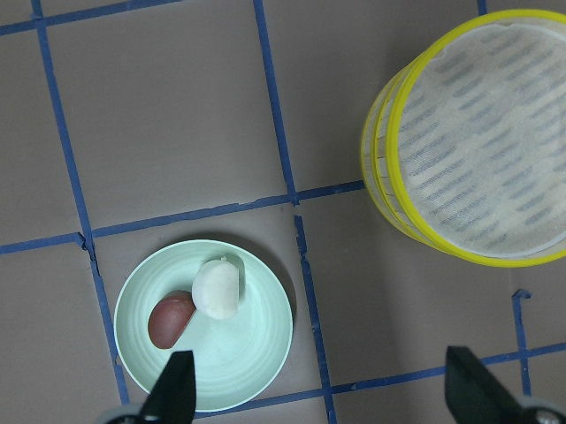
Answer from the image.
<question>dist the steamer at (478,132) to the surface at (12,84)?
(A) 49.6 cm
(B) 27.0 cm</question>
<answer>(A)</answer>
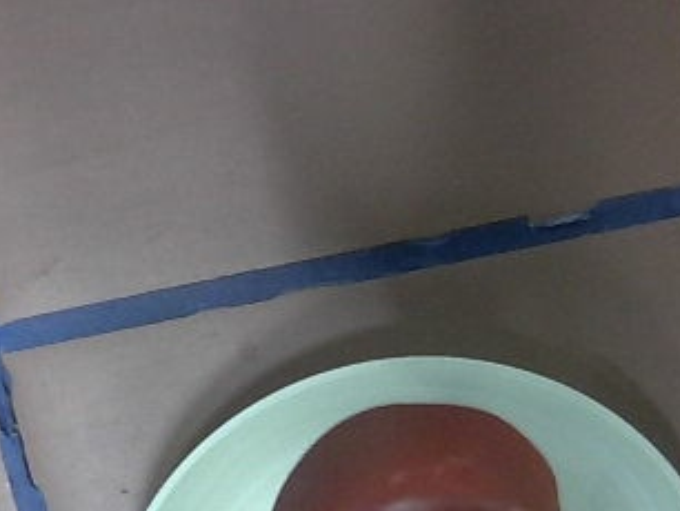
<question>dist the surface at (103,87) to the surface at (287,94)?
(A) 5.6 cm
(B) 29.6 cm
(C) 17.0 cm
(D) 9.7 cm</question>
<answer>(A)</answer>
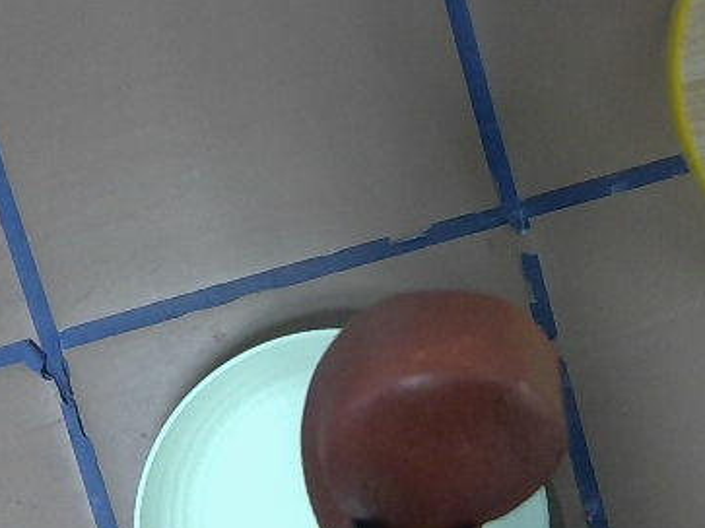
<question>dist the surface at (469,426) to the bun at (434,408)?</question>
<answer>0.7 cm</answer>
